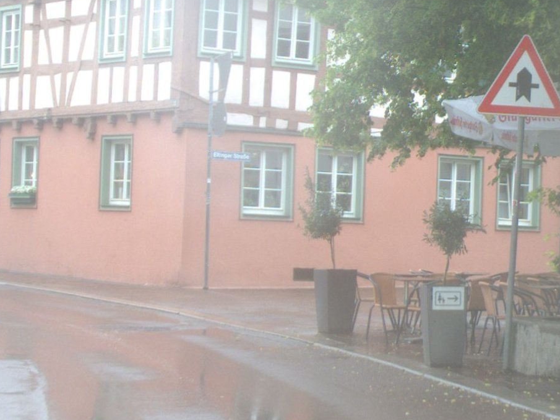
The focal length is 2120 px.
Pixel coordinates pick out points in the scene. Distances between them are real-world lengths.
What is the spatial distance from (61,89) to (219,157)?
5048 mm

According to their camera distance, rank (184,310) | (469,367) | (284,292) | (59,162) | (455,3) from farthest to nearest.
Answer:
(59,162) > (284,292) > (184,310) > (455,3) > (469,367)

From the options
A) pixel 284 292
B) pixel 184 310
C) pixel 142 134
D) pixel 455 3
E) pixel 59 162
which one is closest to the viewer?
pixel 455 3

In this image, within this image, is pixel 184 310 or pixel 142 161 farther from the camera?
pixel 142 161

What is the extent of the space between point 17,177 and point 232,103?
7285 mm

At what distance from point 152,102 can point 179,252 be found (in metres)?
2.69

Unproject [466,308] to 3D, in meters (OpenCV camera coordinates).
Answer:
(1.73, 0.91, 19.66)

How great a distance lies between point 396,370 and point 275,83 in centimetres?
1746

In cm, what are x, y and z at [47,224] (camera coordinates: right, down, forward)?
(-438, 27, 4014)

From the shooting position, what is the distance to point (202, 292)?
33.6m

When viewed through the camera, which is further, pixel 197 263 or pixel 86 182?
pixel 86 182

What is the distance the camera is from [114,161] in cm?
3808

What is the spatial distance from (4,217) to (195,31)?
7.90m

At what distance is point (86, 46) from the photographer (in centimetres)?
3882

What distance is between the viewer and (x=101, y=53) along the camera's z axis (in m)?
38.4

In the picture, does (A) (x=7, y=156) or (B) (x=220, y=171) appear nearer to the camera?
(B) (x=220, y=171)

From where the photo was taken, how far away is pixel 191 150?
35951 millimetres

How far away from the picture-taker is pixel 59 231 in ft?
131

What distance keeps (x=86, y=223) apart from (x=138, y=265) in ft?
6.91

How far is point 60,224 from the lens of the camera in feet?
130

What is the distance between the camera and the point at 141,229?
122 feet

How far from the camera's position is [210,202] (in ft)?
117

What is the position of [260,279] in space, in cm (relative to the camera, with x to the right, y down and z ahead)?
(-33, 118, 3617)
